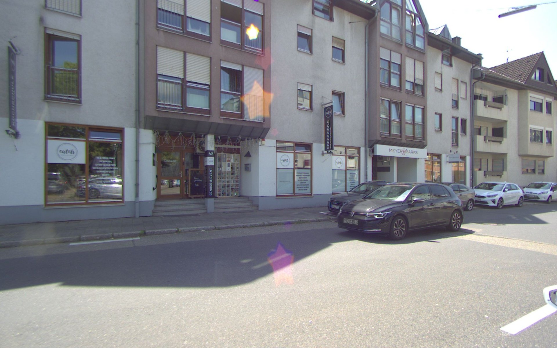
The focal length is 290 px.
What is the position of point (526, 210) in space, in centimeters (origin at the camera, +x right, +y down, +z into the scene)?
(1148, 157, 1333)

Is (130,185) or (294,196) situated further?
(294,196)

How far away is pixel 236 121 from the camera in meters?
11.8

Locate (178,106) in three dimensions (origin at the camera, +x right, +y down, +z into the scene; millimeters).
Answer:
(-3788, -2474, 10561)

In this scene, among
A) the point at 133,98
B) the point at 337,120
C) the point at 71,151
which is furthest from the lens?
the point at 337,120

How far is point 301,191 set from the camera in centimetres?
1431

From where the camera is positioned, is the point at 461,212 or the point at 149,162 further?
the point at 149,162

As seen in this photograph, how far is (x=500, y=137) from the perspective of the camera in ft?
81.2

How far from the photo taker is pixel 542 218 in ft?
34.8

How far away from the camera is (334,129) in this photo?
50.7 ft

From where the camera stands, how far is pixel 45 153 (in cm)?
902

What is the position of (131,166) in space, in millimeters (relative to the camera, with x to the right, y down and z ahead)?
(-5346, -323, 10243)

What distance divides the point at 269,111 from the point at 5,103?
29.8 ft

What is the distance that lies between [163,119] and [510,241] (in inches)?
432

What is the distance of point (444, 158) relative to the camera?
70.0ft

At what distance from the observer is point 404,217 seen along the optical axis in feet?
24.5

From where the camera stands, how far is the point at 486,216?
11.3 metres

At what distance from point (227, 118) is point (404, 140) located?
1180 centimetres

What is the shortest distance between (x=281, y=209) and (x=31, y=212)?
27.6 ft

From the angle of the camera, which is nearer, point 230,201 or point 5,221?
point 5,221

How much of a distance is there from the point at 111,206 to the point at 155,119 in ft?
10.9

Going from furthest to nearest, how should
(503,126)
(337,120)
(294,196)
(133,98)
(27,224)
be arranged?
1. (503,126)
2. (337,120)
3. (294,196)
4. (133,98)
5. (27,224)

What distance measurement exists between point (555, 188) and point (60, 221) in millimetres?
29760
